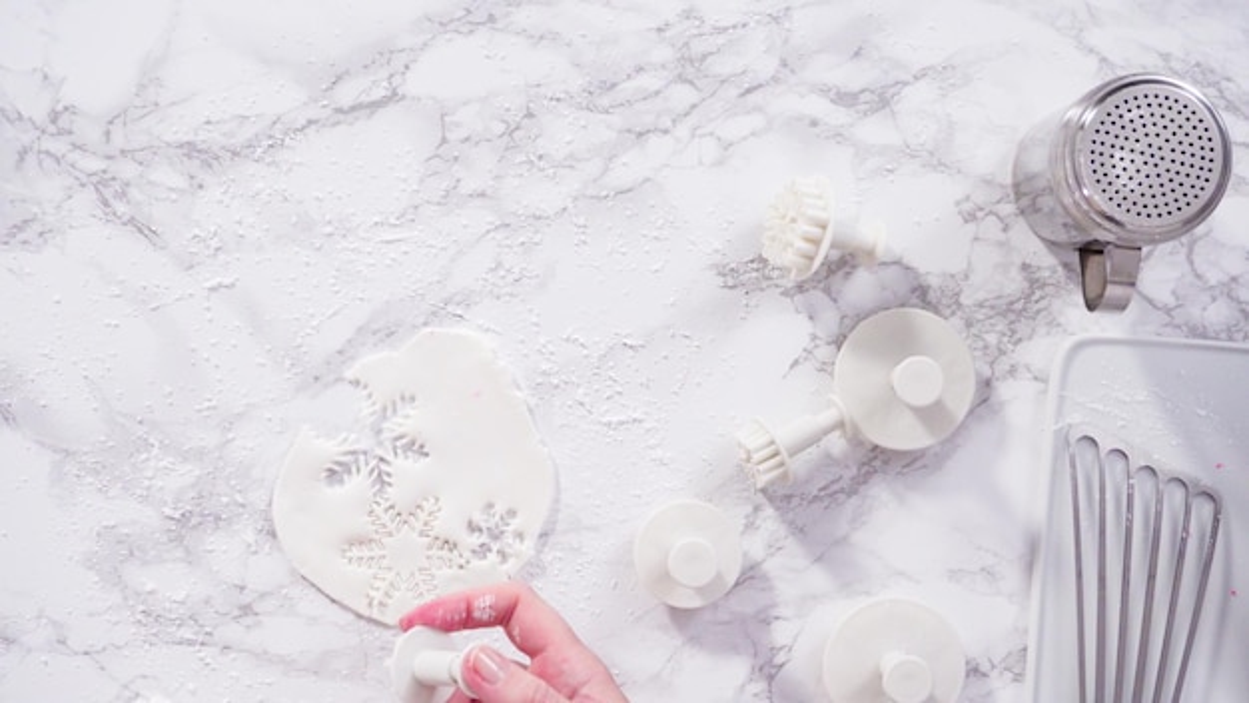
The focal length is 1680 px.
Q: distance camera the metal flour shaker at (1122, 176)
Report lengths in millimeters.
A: Somewhere near 726 mm.
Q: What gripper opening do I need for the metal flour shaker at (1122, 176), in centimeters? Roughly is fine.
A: Looks like 7 cm.
